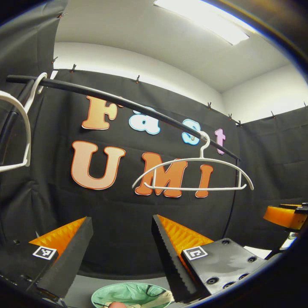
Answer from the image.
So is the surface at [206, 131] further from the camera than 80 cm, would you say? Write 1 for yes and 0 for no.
1
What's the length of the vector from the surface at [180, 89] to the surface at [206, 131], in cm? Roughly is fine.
Somewhere around 111 cm.
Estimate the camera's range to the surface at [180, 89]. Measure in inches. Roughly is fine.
74 in.
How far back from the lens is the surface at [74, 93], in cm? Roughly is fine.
Depth: 77 cm.
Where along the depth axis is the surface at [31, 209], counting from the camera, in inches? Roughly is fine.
Close to 20 in.
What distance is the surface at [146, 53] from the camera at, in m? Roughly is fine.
About 1.72 m from the camera.
